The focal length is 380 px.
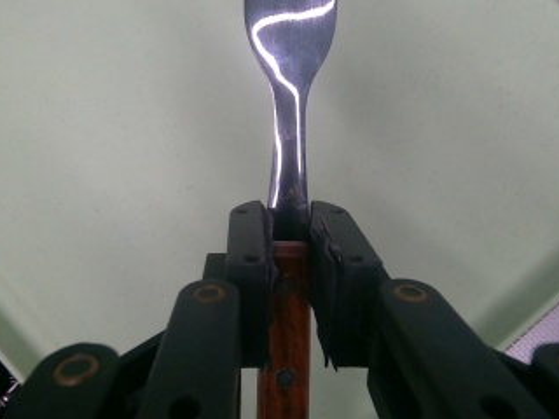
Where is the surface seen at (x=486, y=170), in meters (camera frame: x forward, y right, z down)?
(0.157, 0.082, -0.016)

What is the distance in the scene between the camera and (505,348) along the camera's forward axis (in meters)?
0.151

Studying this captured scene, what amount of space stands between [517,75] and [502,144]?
0.028m

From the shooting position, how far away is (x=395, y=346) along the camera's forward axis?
6.4cm

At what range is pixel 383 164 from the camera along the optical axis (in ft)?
0.521

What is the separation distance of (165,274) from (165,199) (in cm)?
3.3

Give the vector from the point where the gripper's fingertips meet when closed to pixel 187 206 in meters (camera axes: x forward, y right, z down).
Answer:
(0.049, -0.040, -0.008)

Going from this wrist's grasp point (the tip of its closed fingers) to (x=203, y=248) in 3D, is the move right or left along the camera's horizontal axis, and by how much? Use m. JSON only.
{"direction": "left", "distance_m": 0.034}

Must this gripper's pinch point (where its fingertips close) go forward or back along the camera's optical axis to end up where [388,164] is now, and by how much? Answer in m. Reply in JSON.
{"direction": "forward", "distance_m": 0.046}

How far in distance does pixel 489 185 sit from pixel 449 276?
0.130 feet

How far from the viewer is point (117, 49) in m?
0.163

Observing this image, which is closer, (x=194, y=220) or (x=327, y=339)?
(x=327, y=339)

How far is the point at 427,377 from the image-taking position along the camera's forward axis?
5.3cm

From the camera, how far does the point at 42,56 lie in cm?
16.4

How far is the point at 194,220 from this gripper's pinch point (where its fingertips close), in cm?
6.2

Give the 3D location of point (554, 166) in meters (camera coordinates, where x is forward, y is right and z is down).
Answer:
(0.156, 0.107, -0.017)

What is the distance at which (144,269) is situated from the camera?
0.162m

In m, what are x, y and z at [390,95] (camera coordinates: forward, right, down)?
(0.159, 0.045, -0.047)

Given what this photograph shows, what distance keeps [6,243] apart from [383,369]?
17.1 centimetres

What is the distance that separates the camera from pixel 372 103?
0.522 feet

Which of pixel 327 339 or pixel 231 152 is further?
pixel 231 152

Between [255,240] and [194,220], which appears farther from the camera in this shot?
[194,220]

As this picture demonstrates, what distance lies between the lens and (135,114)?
0.162m

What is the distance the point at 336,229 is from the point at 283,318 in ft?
0.080

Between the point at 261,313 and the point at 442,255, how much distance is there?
108mm
